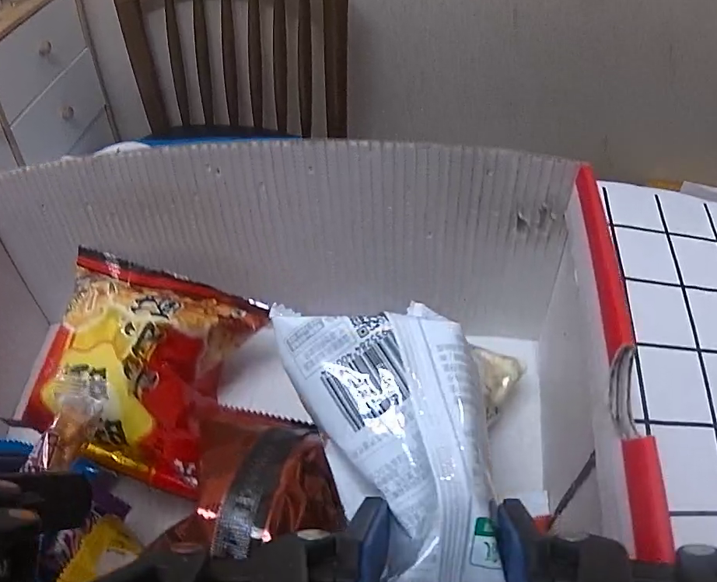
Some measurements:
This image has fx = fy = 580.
<question>The spot at <526, 74> is how far from the camera?
Options: 38 inches | 25 inches</question>
<answer>38 inches</answer>
<question>Of the spot at <190, 305> and the spot at <75, 270>, which is a longer way from the camera?
Options: the spot at <190, 305> | the spot at <75, 270></question>
<answer>the spot at <75, 270></answer>
<question>Estimate the distance between the camera and the spot at <186, 17>.
Options: 53 inches | 37 inches | 77 inches | 25 inches</question>
<answer>37 inches</answer>
<question>Is the spot at <405, 371> more in the foreground than the spot at <73, 231>?
Options: Yes | No</question>
<answer>Yes</answer>
<question>what depth is the spot at <204, 516> at
Options: 7 inches | 3 inches</question>
<answer>7 inches</answer>
